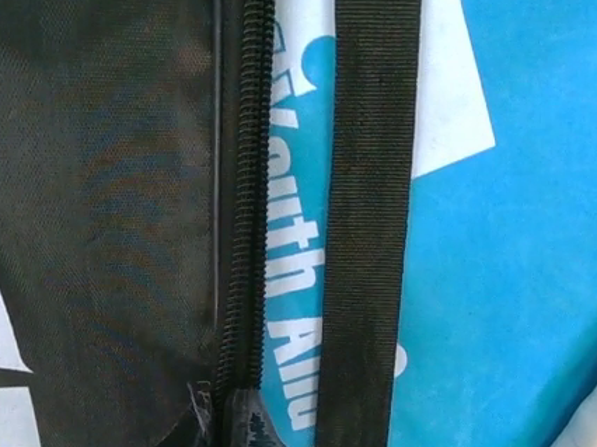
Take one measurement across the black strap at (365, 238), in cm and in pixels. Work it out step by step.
Physical size ≈ 1.9 cm
Edge pixels: (326, 237), (403, 240)
Size in the image = sqrt((403 - 326)^2 + (240 - 237)^2) = 77 px
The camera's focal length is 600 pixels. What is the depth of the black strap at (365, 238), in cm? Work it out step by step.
Distance from the camera = focal length * physical size / size in the image = 600 * 1.9 / 77 = 14.8 cm
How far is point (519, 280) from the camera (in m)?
0.156
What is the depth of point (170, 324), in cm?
15.1
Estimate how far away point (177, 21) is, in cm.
13.1
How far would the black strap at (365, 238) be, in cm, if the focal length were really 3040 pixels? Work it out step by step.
Distance from the camera = focal length * physical size / size in the image = 3040 * 1.9 / 77 = 75.0 cm
